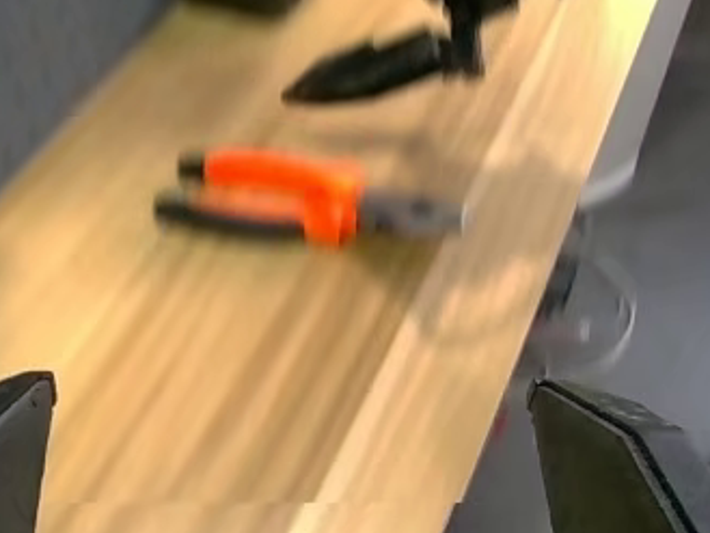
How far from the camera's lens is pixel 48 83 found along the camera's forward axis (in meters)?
0.47

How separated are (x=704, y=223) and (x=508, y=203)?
96.2 cm

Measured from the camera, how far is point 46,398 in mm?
118

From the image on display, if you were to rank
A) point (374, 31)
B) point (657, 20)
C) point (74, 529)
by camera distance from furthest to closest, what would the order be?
point (657, 20), point (374, 31), point (74, 529)

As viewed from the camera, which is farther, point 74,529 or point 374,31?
point 374,31

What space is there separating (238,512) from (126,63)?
31.7 centimetres

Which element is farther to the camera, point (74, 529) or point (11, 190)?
point (11, 190)

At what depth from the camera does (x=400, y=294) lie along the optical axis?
41.0 cm

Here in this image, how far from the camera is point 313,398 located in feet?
1.21

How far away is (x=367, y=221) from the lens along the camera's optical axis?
16.93 inches

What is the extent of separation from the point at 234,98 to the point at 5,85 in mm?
133

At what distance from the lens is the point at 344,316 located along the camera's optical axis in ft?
1.32

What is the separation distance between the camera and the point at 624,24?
562mm

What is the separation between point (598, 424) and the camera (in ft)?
0.35

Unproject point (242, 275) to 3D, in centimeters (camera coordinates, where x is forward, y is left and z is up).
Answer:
(41.6, 5.5, -0.4)

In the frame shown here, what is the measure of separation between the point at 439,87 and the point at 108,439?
287 millimetres

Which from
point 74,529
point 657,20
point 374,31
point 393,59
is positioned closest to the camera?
point 74,529

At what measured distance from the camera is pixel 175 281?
41.3cm

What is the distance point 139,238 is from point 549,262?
20.3 cm

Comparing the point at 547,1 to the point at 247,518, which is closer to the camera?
the point at 247,518

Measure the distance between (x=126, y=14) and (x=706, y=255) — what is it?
98.7cm

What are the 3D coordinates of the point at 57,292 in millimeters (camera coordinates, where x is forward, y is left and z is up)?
(405, 146, -12)

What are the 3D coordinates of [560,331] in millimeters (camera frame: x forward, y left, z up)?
(1153, -262, -87)
